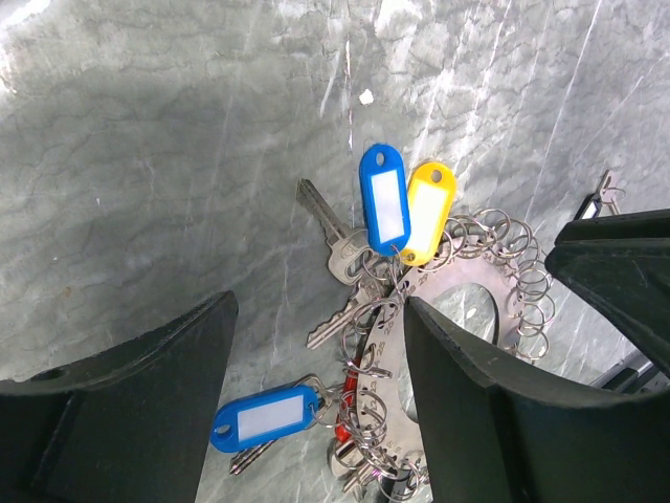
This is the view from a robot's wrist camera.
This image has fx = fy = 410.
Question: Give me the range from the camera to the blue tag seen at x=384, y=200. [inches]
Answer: From the viewpoint of this photo, the blue tag seen at x=384, y=200 is 6.9 in away.

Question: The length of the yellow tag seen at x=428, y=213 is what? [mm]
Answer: End to end, the yellow tag seen at x=428, y=213 spans about 48 mm.

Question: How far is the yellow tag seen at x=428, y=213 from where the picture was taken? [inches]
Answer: The camera sees the yellow tag seen at x=428, y=213 at a depth of 7.5 in.

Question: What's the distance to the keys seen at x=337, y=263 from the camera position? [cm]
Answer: The distance between the lens and the keys seen at x=337, y=263 is 17.7 cm.

